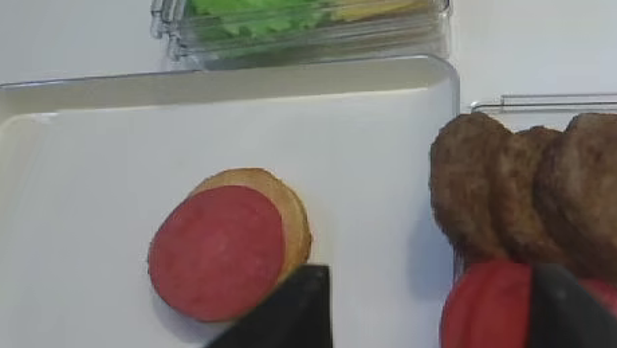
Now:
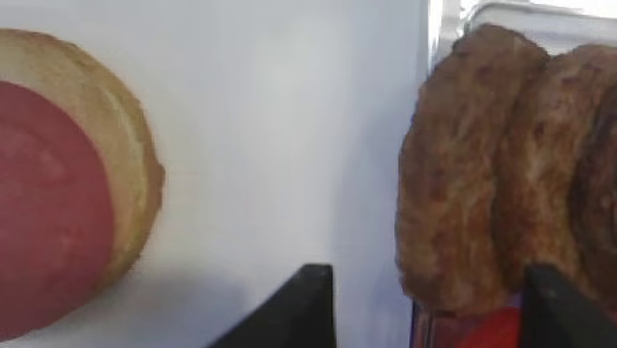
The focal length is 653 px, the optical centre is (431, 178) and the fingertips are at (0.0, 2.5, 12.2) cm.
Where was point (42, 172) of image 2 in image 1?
[251, 226]
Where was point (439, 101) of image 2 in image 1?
[449, 139]
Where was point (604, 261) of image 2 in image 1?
[555, 218]
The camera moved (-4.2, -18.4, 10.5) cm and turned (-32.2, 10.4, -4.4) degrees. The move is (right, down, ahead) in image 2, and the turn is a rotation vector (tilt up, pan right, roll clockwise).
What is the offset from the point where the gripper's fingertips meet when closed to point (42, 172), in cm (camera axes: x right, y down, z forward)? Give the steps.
In image 1: (251, 226)
Lens distortion: small
Without the rotation = (251, 226) rotated by (32.2, -10.4, 4.4) degrees = (87, -206)
Parallax in y = -206 − 172 = -378 px
Pixels from centre = -206 − 178 = -384 px
Depth = (focal length × move down − pixels from centre × move ahead) ÷ parallax = (653 × (-18.4) − (-384) × 10.5) ÷ (-378) = (-12015.2 − (-4032)) ÷ (-378) = -7983.2 ÷ (-378) = 21.1 cm
Right of the camera ≈ -12.4 cm
Down from the camera ≈ -0.2 cm
From the fingertips = (right, down, depth) − fingertips = (-12.4, -0.2, 21.1) − (0.0, 2.5, 12.2) = (-12.4, -2.7, 8.9) cm
Would the fingertips close on that exact spot? no
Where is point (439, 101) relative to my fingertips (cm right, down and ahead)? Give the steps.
In image 1: (449, 139)
Lens distortion: small
Without the rotation = (449, 139) rotated by (32.2, -10.4, 4.4) degrees = (337, -297)
Parallax in y = -297 − 101 = -398 px
Pixels from centre = -297 − 178 = -475 px
Depth = (focal length × move down − pixels from centre × move ahead) ÷ parallax = (653 × (-18.4) − (-475) × 10.5) ÷ (-398) = (-12015.2 − (-4987.5)) ÷ (-398) = -7027.7 ÷ (-398) = 17.7 cm
Right of the camera = (x − centre x) × depth ÷ focal length = (439 − 431) × 17.7 ÷ 653 = 0.2 cm
Down from the camera = (y − centre y) × depth ÷ focal length = (101 − 178) × 17.7 ÷ 653 = -2.1 cm
From the fingertips = (right, down, depth) − fingertips = (0.2, -2.1, 17.7) − (0.0, 2.5, 12.2) = (0.2, -4.6, 5.5) cm
Would the fingertips close on that exact spot? no
